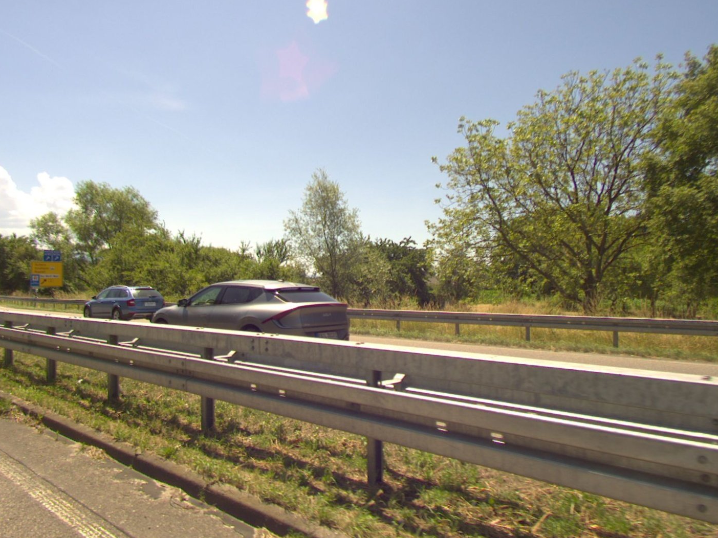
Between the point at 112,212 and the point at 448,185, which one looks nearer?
the point at 448,185

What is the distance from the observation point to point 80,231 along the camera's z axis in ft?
161

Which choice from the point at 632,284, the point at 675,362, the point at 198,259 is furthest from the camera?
the point at 198,259

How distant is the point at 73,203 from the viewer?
50345 mm

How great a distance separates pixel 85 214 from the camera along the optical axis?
48816mm

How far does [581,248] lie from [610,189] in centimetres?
340

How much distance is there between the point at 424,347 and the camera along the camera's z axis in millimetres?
6903

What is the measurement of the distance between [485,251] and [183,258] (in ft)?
61.2

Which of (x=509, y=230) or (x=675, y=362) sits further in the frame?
(x=509, y=230)

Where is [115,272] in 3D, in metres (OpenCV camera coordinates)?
(-19.09, 0.27, 38.98)

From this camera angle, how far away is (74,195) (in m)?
48.6

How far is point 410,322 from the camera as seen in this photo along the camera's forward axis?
690 centimetres

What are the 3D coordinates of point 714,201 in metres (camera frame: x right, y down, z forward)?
(9.07, -1.67, 13.66)

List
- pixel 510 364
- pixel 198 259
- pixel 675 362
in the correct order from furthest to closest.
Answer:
pixel 198 259 → pixel 675 362 → pixel 510 364

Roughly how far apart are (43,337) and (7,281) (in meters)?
67.1

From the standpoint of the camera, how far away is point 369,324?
6.88 meters

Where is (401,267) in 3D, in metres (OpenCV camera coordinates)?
(5.18, -0.12, 63.08)

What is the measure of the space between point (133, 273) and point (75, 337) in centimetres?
3142

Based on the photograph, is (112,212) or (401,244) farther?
(401,244)

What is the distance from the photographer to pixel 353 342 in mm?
7060

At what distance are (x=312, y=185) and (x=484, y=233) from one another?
8.84 m

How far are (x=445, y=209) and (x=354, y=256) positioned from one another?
4612mm

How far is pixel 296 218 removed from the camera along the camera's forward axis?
25500 mm
